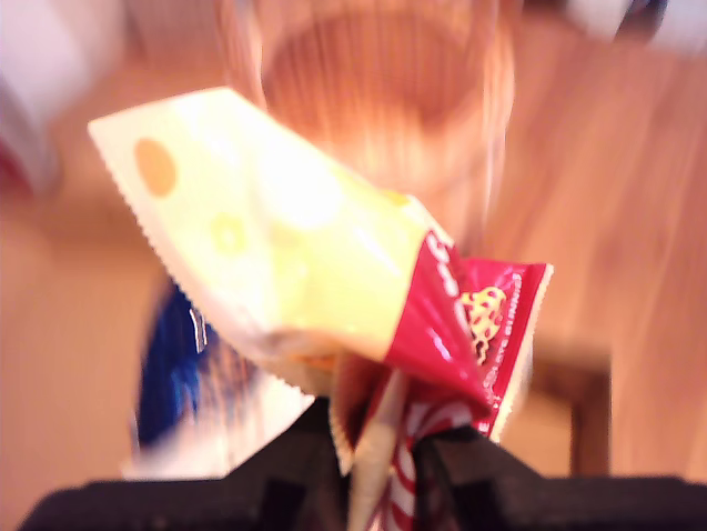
> What is the Euclidean distance between the surface at (352, 349) and the surface at (625, 473)? Roughly is fine.
314 mm
> What is the Euclidean distance between the surface at (509, 319) and the surface at (252, 208)? Roughly is fine.
66 mm
> What is the Euclidean distance between the surface at (339, 481) and the surface at (312, 158)? Roughly is fine.
61 mm
> Tell me the distance from the viewpoint to the surface at (509, 319). Roughly is fine.
115 mm
> Which is nearer in depth, the surface at (625, 473) or the surface at (302, 276)?
the surface at (302, 276)
